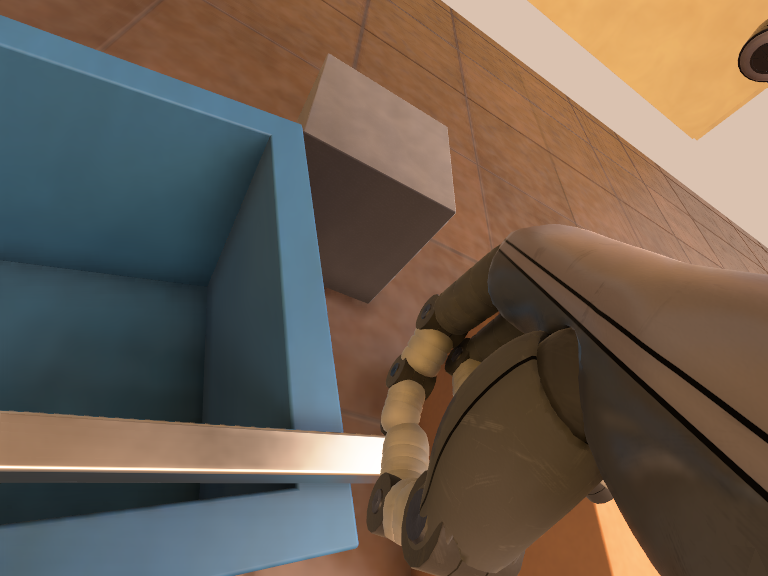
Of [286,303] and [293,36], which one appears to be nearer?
[286,303]

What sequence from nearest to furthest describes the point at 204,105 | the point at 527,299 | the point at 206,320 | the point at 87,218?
1. the point at 527,299
2. the point at 204,105
3. the point at 87,218
4. the point at 206,320

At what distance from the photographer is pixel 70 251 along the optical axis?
397mm

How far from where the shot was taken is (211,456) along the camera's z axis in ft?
0.55

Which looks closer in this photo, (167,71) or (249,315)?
(249,315)

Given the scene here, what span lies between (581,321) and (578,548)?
1.063 feet

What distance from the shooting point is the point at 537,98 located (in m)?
1.91

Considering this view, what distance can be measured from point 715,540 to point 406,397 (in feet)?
0.35

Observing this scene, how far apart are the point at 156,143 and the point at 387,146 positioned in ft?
0.86

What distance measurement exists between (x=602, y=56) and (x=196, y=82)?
14.193 feet

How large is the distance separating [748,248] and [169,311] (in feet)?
11.14

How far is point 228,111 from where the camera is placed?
0.32 metres

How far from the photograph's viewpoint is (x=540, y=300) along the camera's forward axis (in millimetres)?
88

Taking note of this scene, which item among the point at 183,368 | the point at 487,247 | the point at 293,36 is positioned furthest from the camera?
the point at 293,36

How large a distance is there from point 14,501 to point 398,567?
36.0 centimetres

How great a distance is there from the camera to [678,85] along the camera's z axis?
158.71 inches

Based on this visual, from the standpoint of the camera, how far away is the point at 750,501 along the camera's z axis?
41 millimetres

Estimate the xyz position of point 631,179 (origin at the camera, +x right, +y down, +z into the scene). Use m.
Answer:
(1.202, -0.527, 2.009)

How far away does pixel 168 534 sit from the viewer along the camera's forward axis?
0.16 meters

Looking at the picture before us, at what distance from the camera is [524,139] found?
1.49 m

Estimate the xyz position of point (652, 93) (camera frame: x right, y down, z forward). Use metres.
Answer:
(2.662, -1.928, 4.101)

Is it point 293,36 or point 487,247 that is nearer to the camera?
point 487,247

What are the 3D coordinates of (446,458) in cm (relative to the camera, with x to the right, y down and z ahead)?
(1.3, 3.4, 8.3)
